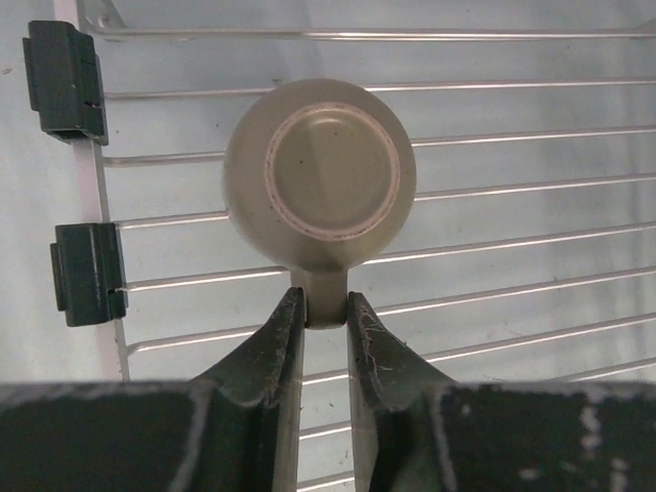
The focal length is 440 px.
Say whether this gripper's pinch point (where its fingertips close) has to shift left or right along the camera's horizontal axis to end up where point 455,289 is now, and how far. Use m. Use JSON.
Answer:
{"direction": "right", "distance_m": 0.070}

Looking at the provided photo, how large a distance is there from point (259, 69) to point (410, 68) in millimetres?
79

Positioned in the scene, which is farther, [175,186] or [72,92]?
[175,186]

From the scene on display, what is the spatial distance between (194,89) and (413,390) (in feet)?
0.62

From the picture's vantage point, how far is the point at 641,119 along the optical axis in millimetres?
265

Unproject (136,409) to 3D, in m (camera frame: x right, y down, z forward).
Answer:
(-0.014, 0.012, 0.033)

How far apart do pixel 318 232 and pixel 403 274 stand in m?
0.13

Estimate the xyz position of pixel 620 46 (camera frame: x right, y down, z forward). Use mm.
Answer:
(176, -120, 259)

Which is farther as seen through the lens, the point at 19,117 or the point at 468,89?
the point at 468,89

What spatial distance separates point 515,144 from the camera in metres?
0.25

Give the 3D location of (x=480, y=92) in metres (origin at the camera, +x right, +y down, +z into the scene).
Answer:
(0.085, -0.085, 0.242)

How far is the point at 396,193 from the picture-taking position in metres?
0.12

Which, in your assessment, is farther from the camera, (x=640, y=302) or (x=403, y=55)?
(x=640, y=302)

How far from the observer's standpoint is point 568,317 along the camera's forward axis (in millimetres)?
261

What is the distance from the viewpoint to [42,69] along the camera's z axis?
0.12 m

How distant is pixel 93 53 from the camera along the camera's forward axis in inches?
5.16

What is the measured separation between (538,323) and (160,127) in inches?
9.17

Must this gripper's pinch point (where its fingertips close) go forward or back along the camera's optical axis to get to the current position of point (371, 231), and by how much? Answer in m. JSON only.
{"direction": "back", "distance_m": 0.025}

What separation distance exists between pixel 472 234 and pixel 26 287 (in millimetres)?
224

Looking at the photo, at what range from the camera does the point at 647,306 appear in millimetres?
273

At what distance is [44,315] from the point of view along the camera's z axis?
0.666ft

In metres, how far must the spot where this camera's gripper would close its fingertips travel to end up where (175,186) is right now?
0.11

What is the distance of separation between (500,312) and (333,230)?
0.552ft

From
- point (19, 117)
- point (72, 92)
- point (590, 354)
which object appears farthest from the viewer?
point (590, 354)

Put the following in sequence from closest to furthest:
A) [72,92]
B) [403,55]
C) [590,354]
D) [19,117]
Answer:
1. [72,92]
2. [19,117]
3. [403,55]
4. [590,354]

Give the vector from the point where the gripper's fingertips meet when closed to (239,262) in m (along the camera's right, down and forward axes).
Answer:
(-0.045, -0.010, 0.071)

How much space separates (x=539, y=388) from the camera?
0.03 meters
